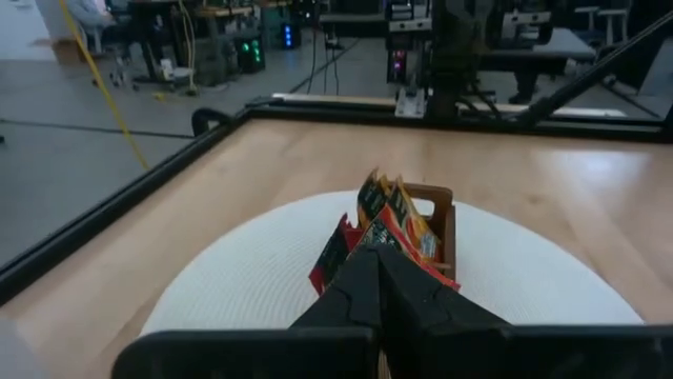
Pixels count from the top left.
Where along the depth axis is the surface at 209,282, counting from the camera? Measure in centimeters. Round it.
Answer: 30 centimeters
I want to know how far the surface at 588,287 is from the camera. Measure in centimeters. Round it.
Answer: 28 centimeters
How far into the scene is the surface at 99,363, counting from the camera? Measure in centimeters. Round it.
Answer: 24 centimeters
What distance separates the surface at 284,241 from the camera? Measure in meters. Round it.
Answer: 0.34 meters
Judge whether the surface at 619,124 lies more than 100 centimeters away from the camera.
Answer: no
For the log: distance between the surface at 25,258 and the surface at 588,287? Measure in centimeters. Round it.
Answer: 50 centimeters
